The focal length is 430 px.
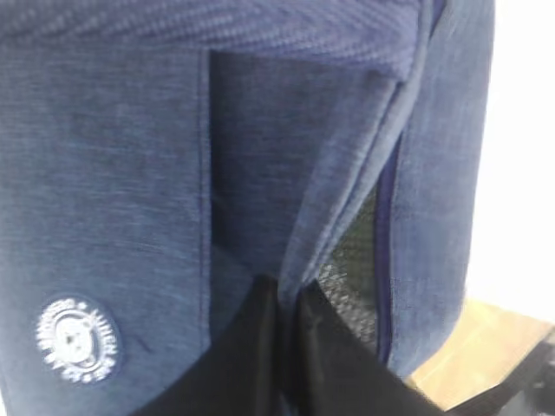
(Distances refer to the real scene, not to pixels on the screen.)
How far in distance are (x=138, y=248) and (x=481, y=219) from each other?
0.467 metres

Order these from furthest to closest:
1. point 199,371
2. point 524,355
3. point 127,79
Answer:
1. point 524,355
2. point 127,79
3. point 199,371

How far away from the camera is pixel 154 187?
11.1 centimetres

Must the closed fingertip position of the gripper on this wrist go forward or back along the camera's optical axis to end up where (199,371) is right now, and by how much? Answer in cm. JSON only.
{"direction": "back", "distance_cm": 4.7}

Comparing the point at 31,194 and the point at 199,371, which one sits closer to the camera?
the point at 199,371

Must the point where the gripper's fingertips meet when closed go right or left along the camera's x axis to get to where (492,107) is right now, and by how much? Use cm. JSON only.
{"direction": "right", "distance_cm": 23.0}

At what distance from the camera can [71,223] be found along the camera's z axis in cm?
11.3

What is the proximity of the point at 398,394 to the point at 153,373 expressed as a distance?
0.079m

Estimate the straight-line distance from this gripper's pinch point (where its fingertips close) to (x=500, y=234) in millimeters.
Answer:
481

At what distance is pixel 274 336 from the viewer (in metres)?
0.093

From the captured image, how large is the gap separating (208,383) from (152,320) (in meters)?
0.054

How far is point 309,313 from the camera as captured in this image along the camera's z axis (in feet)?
0.308

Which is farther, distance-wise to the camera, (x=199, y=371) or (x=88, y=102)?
(x=88, y=102)

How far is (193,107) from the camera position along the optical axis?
0.350 ft

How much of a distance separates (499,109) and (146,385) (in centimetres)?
47.4

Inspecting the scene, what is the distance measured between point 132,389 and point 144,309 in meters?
0.024

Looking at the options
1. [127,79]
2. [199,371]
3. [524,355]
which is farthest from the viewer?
[524,355]

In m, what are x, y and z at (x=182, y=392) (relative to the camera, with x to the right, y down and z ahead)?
(-0.015, 0.031, 0.067)

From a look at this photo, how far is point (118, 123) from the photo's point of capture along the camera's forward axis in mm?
107

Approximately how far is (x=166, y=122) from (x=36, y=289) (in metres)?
0.059

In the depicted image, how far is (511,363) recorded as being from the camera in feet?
1.985

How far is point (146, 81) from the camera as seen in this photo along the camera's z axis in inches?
4.11

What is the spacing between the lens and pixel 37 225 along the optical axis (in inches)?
4.47

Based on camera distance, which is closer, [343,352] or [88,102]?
[343,352]

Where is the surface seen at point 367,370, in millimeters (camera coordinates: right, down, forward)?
(15, 30, 74)

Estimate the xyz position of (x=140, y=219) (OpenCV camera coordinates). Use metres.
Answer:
(-0.036, 0.007, 0.113)

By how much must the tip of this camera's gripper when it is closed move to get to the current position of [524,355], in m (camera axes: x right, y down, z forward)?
(0.354, 0.202, 0.500)
